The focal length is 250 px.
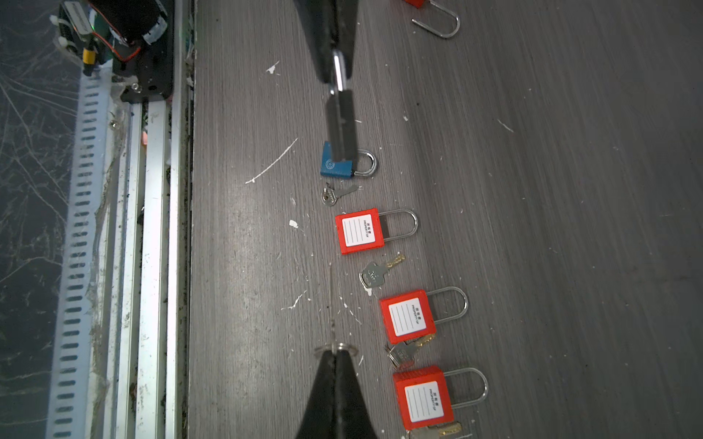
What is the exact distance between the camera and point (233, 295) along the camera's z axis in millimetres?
265

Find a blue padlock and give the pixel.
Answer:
(335, 167)

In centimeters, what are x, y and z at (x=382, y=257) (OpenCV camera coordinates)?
(4.9, 3.7, 26.7)

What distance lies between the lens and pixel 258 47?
0.32 metres

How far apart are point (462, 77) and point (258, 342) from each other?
374 millimetres

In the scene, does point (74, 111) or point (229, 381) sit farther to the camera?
point (74, 111)

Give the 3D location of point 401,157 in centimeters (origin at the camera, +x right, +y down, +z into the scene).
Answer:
(7.5, -7.0, 28.8)

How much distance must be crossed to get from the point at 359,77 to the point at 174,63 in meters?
0.24

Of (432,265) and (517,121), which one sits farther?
(517,121)

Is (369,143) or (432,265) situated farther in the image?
(369,143)

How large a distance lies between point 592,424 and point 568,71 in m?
0.36

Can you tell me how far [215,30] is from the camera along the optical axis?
0.33 metres

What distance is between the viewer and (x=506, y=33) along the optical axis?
0.31 metres

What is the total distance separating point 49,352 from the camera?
0.25m

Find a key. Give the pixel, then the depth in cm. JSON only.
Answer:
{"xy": [331, 300], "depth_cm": 26.1}

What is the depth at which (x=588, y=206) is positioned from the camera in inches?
10.69

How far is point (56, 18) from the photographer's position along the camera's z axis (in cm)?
32.9

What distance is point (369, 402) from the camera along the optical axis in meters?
0.24

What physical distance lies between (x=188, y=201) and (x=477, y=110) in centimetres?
35.7
